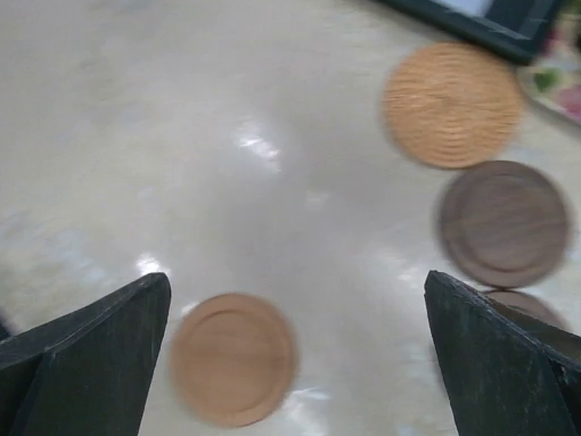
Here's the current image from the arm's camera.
(1) What distance is the spot at pixel <40, 249> from the camera at, in millimeters?
Solution: 349 millimetres
(2) What depth does the camera see the spot at pixel <368, 99> at, in millimeters?
Solution: 339 millimetres
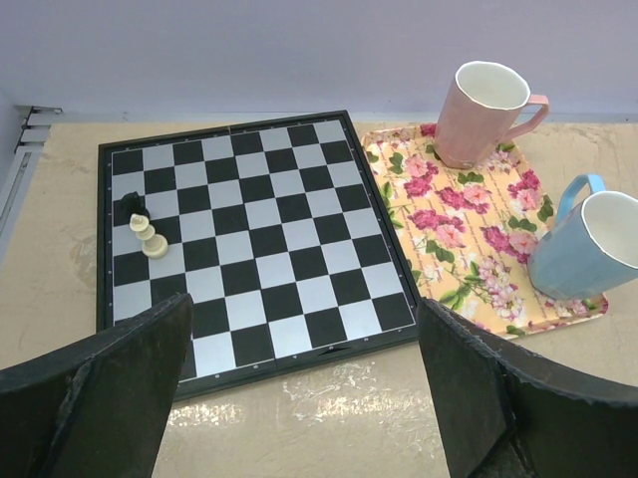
(3) What distance is the spot at pixel <283, 301> from the camera at, in millimeters?
Solution: 390 millimetres
(4) What depth does the camera see the spot at pixel <152, 86> at, in millimeters?
Solution: 518 millimetres
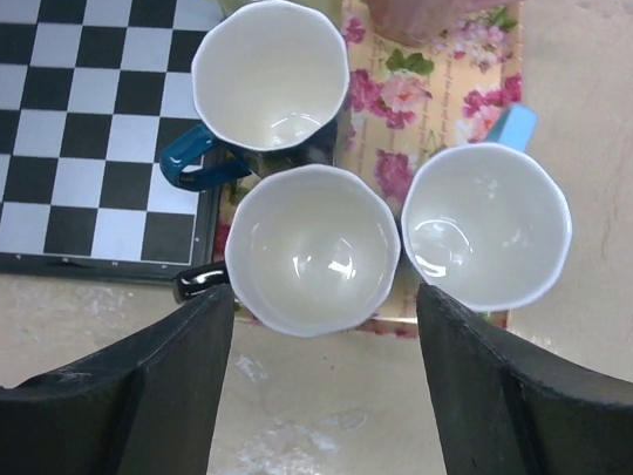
(5) What distance is the spot at pixel <362, 19> from the camera at, in millimeters?
Solution: 362 millimetres
(6) What depth does the camera see the spot at pixel <468, 426> at, in millimeters?
Solution: 94 millimetres
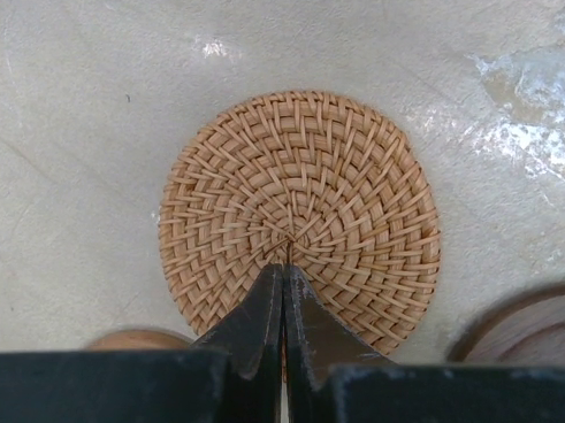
(7) What distance is the spot at pixel <289, 222> from the camera at, in millimeters?
Solution: 150 millimetres
(8) What depth does the camera see the spot at pixel <426, 248> at, in millimeters?
Solution: 142 millimetres
